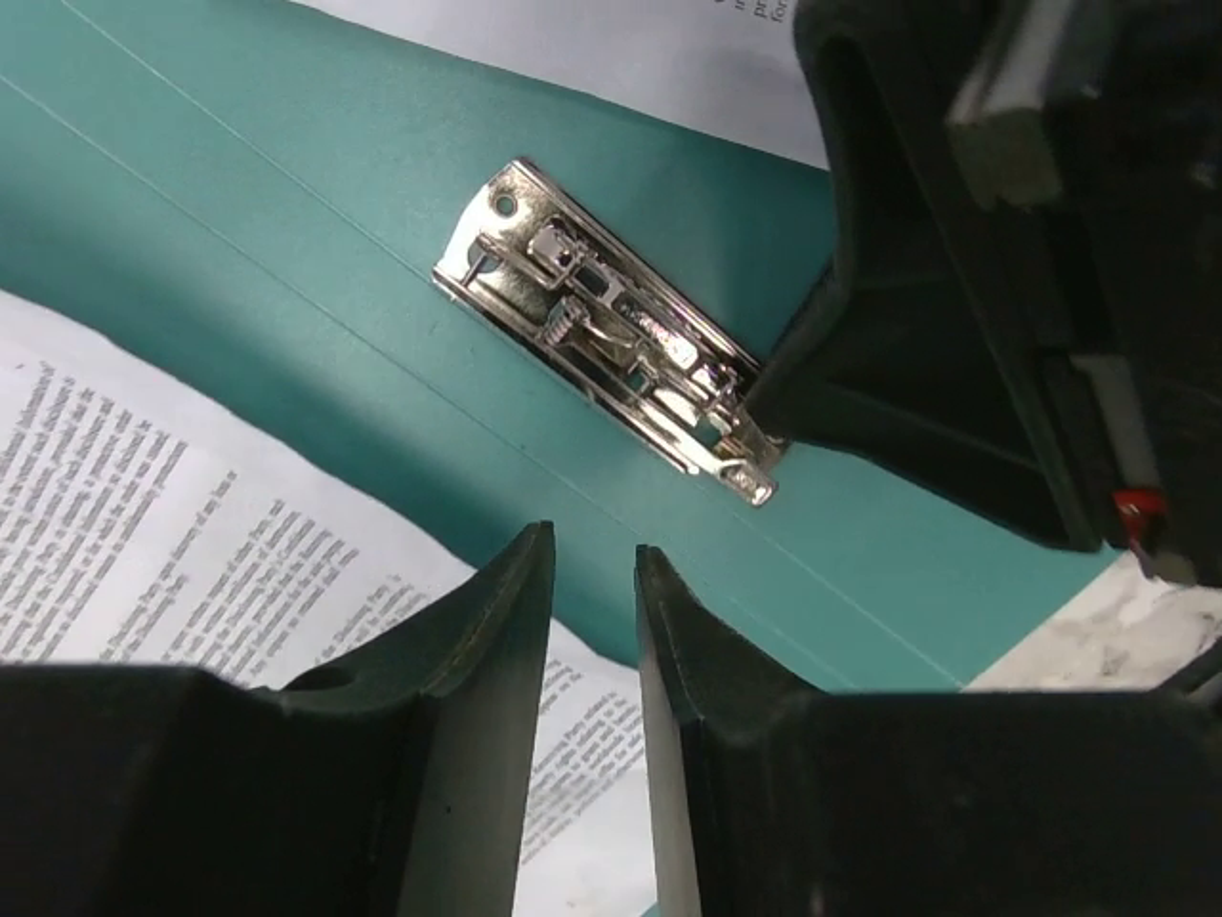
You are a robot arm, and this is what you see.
d(the metal clip at (531, 262), the sheet at (701, 65)): 55 mm
width across the metal clip: 32 mm
the metal clip estimated length: 97 mm
